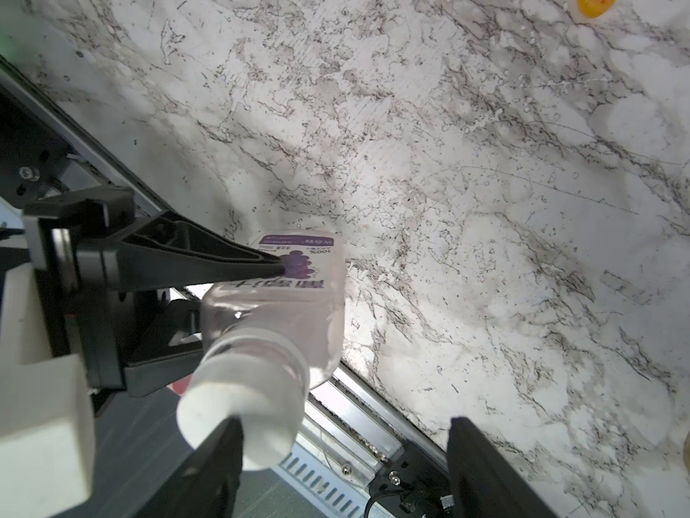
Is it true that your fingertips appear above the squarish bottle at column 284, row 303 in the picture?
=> no
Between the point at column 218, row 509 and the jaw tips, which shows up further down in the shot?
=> the point at column 218, row 509
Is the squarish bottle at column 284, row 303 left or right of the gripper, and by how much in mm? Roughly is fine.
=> left: 35
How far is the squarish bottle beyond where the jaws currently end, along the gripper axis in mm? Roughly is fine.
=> 70
